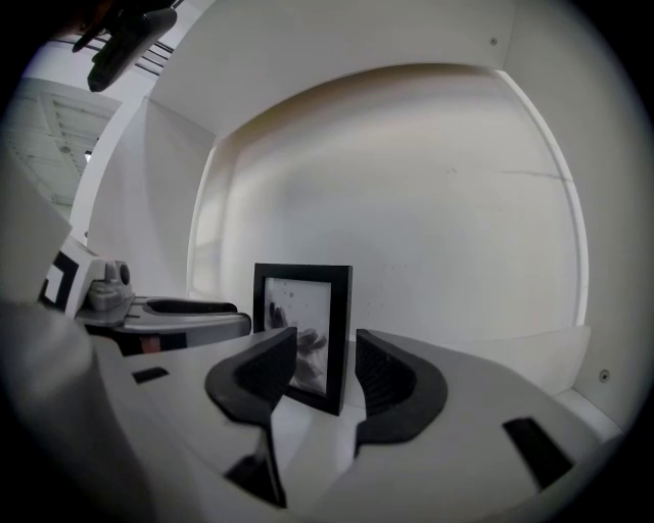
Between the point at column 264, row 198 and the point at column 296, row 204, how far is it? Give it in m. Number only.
0.096
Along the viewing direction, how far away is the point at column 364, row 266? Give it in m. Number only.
0.190
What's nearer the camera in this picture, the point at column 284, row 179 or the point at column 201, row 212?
point at column 284, row 179
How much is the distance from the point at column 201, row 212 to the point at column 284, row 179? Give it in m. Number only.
0.427
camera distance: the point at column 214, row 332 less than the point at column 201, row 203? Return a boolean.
True
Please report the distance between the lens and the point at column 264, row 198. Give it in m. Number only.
0.296
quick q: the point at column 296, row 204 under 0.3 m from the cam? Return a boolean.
True
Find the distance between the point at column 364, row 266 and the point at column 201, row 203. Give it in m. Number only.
0.637
